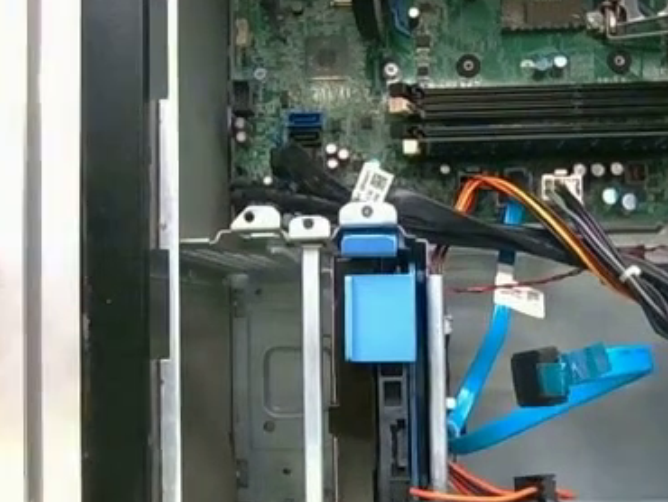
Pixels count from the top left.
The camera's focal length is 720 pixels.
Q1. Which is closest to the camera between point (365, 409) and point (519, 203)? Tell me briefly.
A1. Depth-wise, of point (365, 409) and point (519, 203), the nearer is point (365, 409).

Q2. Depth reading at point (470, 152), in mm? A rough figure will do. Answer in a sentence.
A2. From where the picture was taken, point (470, 152) is about 347 millimetres away.

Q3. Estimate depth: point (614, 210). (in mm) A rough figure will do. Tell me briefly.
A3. The camera's distance to point (614, 210) comes out to 345 millimetres.

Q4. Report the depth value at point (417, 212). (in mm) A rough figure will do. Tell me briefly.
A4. Along the camera's viewing axis, point (417, 212) is 290 millimetres out.

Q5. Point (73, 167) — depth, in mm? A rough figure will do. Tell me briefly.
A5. The z-distance from the camera to point (73, 167) is 399 millimetres.

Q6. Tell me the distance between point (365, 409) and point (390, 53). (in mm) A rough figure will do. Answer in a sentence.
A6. Measured point to point, point (365, 409) and point (390, 53) are 211 millimetres apart.

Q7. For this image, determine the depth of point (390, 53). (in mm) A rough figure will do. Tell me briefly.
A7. The distance from the camera to point (390, 53) is 366 millimetres.

